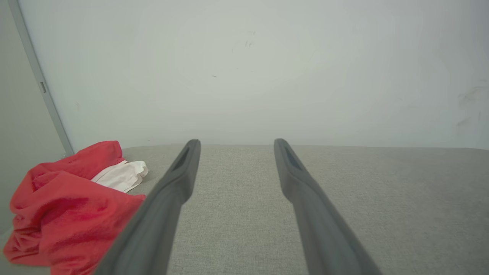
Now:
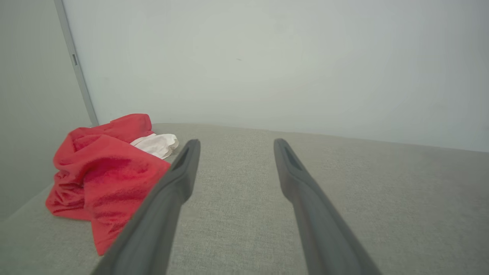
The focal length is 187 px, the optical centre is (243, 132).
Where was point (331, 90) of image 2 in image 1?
[304, 101]
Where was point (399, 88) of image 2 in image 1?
[368, 94]
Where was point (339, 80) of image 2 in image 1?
[311, 90]
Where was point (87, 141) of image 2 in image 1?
[46, 179]
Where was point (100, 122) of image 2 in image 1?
[73, 149]
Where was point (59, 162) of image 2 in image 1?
[15, 205]
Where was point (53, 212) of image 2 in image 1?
[11, 259]
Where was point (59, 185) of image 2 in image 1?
[16, 231]
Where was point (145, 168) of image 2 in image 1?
[104, 205]
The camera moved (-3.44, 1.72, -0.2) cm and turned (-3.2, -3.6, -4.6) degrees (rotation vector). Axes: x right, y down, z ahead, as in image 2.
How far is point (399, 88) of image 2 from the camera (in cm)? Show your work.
In image 1: (368, 94)
Lens distortion: too large to triangulate
Depth ≈ 56.0 cm
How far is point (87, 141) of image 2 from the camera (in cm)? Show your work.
In image 1: (46, 179)
Lens distortion: too large to triangulate
Depth ≈ 27.9 cm
